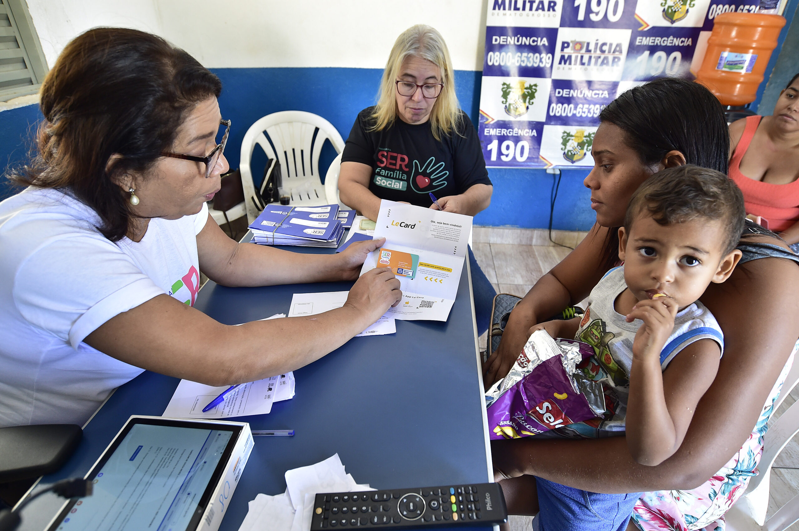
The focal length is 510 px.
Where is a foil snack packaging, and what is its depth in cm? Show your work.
Position in the image: (545, 389)
Edges: (489, 426), (593, 353)
Apparent span = √((593 - 489)² + (426 - 353)²) = 127 px
Actual span ≈ 22.6 cm
Depth = focal length · actual span / apparent span = 510 · 22.6 / 127 = 90.8 cm
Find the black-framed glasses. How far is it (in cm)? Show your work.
Position in the image: (210, 156)
Edges: (164, 156), (227, 141)
Apparent span = √((227 - 164)² + (156 - 141)²) = 65 px
Actual span ≈ 11.7 cm
Depth = focal length · actual span / apparent span = 510 · 11.7 / 65 = 91.8 cm
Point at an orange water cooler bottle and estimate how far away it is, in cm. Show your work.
Position in the image: (739, 55)
Edges: (718, 99), (759, 13)
Apparent span = √((759 - 718)² + (99 - 13)²) = 95 px
Actual span ≈ 37.6 cm
Depth = focal length · actual span / apparent span = 510 · 37.6 / 95 = 201.9 cm
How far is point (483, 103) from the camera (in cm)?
224.7
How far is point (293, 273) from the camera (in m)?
1.153
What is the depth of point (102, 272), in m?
0.769
